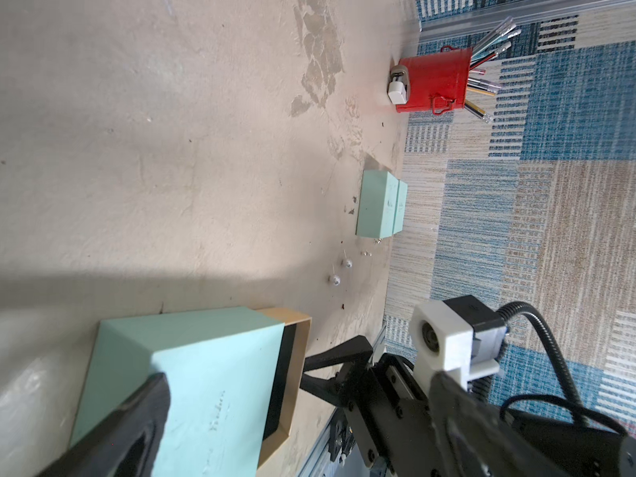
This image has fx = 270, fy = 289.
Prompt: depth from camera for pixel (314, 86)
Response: It's 22.5 cm away.

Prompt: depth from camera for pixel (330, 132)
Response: It's 26.4 cm away.

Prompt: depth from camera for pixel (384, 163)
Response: It's 48.2 cm away.

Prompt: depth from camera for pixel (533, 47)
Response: It's 59.1 cm away.

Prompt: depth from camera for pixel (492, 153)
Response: It's 63.0 cm away.

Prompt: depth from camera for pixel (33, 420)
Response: It's 8.5 cm away.

